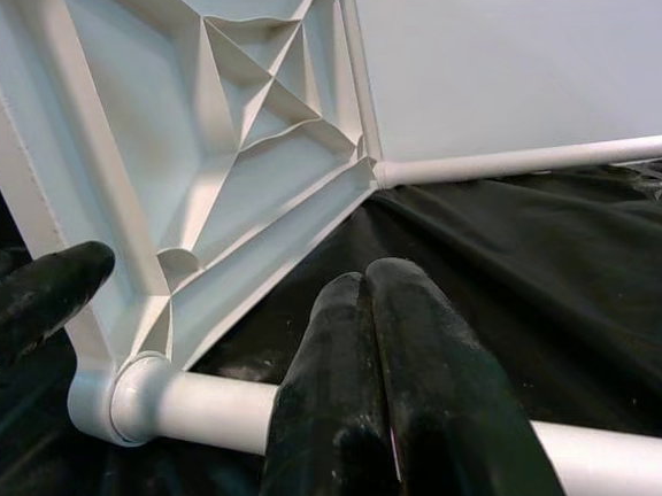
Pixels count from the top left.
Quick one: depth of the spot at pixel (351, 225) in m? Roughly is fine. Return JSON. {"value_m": 0.54}
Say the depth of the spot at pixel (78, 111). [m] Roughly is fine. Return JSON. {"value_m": 0.21}
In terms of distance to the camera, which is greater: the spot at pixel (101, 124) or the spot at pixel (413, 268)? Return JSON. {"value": "spot at pixel (101, 124)"}
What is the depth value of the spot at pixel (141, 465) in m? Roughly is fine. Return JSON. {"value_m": 0.25}
